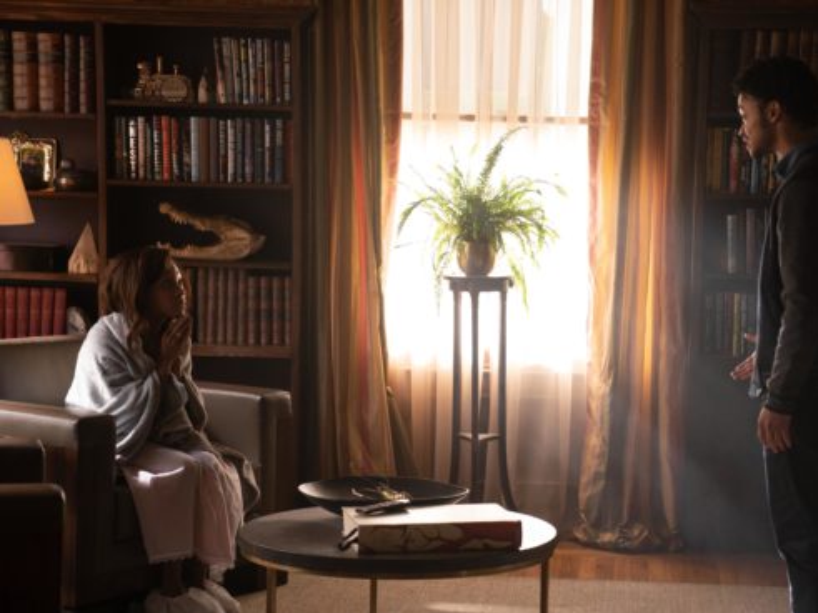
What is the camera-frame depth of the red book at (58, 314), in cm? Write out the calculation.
Opposite edges: (60, 287), (58, 335)
Real span across the line of sight ≈ 17.8 cm
Span in pixels = √((60 − 58)² + (335 − 287)²) = 48 px
Focal length ≈ 1370 px
Depth = focal length × real span / span in pixels = 1370 × 17.8 / 48 = 508.0 cm
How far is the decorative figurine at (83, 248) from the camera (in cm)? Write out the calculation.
Opposite edges: (87, 222), (87, 275)
Real span across the line of sight ≈ 19.3 cm
Span in pixels = 275 − 222 = 53 px
Depth = focal length × real span / span in pixels = 1370 × 19.3 / 53 = 498.9 cm
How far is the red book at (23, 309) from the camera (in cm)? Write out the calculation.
Opposite edges: (22, 286), (22, 338)
Real span across the line of sight ≈ 19.1 cm
Span in pixels = 338 − 286 = 52 px
Depth = focal length × real span / span in pixels = 1370 × 19.1 / 52 = 503.2 cm
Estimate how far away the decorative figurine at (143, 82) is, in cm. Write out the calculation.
Opposite edges: (145, 61), (141, 99)
Real span across the line of sight ≈ 14.0 cm
Span in pixels = √((145 − 141)² + (99 − 61)²) = 38 px
Depth = focal length × real span / span in pixels = 1370 × 14.0 / 38 = 504.7 cm
